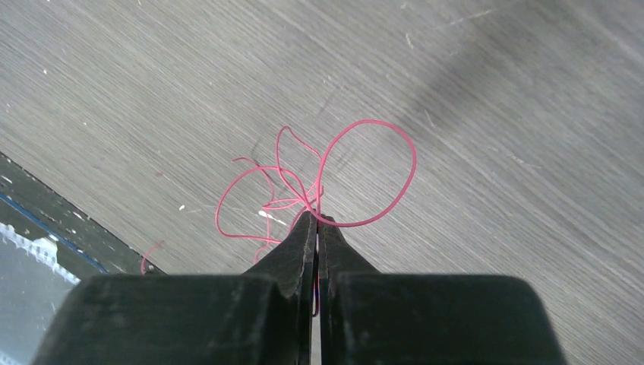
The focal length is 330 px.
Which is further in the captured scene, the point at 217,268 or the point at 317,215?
the point at 217,268

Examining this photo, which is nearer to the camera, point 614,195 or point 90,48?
point 614,195

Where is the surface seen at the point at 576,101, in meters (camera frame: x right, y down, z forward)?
(0.138, -0.045, 0.178)

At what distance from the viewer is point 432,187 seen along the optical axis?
22.3 centimetres

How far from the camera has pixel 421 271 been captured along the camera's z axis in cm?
25.5

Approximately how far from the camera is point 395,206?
23.7cm

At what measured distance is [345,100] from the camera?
0.702 feet

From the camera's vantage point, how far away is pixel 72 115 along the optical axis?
0.944ft

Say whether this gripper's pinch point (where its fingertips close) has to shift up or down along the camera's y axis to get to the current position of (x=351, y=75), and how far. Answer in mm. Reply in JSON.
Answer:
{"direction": "up", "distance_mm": 85}

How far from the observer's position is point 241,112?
0.785ft

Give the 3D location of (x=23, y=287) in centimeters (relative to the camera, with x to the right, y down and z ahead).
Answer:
(-41.5, 14.3, 44.9)

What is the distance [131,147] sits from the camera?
285 millimetres

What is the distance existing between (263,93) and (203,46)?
0.169ft

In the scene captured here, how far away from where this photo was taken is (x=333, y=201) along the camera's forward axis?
0.820ft

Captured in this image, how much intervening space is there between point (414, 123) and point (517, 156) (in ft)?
0.213

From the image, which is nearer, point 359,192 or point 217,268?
point 359,192

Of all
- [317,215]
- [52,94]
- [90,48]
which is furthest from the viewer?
[52,94]

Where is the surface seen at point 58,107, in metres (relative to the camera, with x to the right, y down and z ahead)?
(-0.235, -0.068, 0.288)

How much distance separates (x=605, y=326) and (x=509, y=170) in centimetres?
14.0

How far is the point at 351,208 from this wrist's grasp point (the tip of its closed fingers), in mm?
101

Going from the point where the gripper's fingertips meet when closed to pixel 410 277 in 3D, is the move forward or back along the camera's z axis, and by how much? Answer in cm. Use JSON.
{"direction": "back", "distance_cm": 11.5}

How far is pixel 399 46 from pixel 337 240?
0.444 ft

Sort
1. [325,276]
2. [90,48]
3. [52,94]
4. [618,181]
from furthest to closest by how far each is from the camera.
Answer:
1. [52,94]
2. [90,48]
3. [618,181]
4. [325,276]

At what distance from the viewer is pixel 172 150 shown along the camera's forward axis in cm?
27.3

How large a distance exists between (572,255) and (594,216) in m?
0.031

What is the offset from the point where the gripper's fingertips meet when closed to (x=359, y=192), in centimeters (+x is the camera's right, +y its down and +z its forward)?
(2.9, -1.1, 9.1)

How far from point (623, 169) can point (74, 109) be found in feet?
1.330
